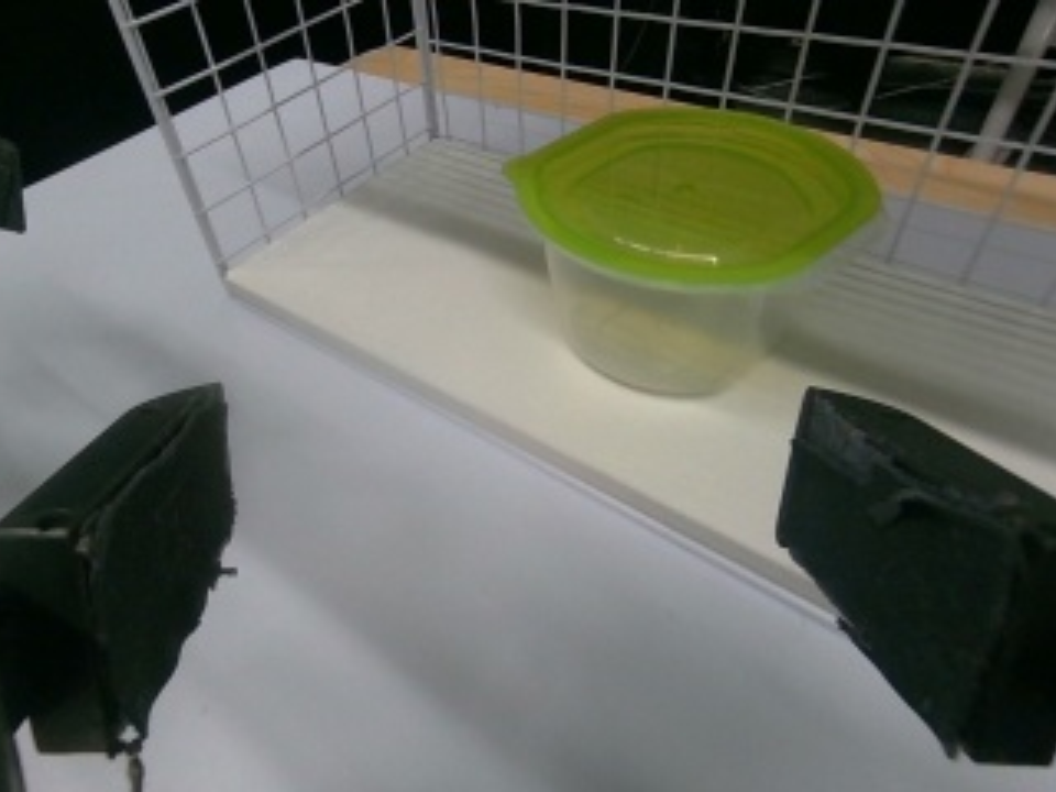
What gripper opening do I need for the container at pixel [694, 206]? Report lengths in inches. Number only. 3.9
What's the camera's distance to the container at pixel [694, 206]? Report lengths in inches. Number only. 8.8
